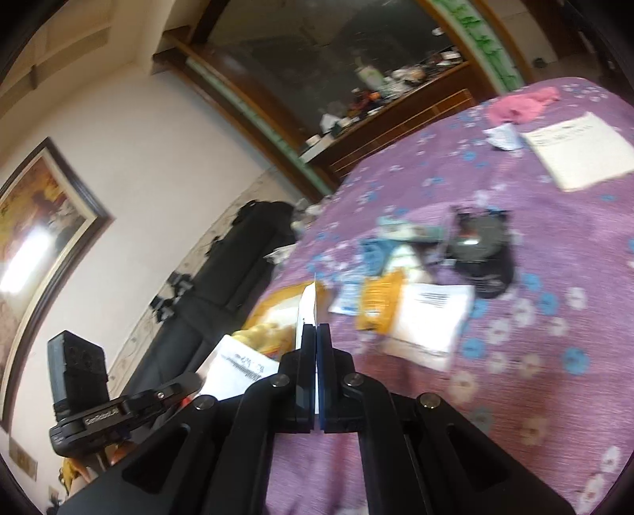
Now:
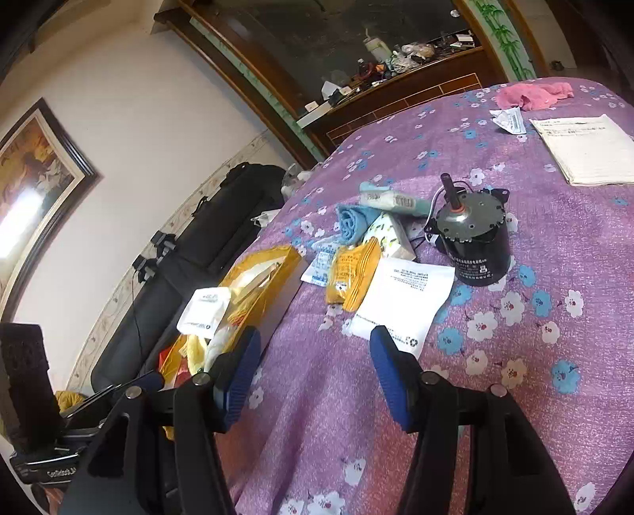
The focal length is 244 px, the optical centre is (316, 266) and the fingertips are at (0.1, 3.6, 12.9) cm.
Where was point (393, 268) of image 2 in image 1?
[417, 292]
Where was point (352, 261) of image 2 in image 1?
[382, 290]
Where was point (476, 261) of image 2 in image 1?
[489, 277]
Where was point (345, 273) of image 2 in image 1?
[374, 301]
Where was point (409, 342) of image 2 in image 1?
[440, 355]
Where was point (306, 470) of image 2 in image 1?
[357, 482]
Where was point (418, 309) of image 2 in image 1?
[443, 325]
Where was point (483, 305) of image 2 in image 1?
[498, 314]
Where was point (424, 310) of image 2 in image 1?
[449, 325]
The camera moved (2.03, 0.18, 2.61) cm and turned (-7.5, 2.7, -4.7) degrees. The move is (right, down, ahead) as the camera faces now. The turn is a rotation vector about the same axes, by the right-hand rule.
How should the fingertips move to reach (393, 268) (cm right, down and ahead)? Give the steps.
In image 1: (417, 292)
Lens distortion: small
With the camera's turn undone = (417, 292) rotated by (7.5, -2.7, 4.7) degrees = (402, 267)
Disparity in x = 402 - 393 = 9 px, too small to triangulate
Estimated depth: about 19.4 cm
Right of the camera: about 6.4 cm
Down from the camera: about 0.2 cm
From the fingertips = (right, down, depth) - fingertips = (6.4, 0.2, 19.4) - (0.1, 3.6, 12.9) = (6.3, -3.4, 6.5) cm
Between the fingers? no
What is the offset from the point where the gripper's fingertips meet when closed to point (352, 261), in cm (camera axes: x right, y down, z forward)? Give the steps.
In image 1: (382, 290)
Lens distortion: too large to triangulate
Estimated depth: about 21.3 cm
Right of the camera = (x - centre x) * depth / focal length = (352 - 316) * 21.3 / 244 = 3.1 cm
Down from the camera = (y - centre y) * depth / focal length = (261 - 266) * 21.3 / 244 = -0.4 cm
From the fingertips = (right, down, depth) - fingertips = (3.1, -0.4, 21.3) - (0.1, 3.6, 12.9) = (3.0, -4.0, 8.4) cm
Between the fingers? no
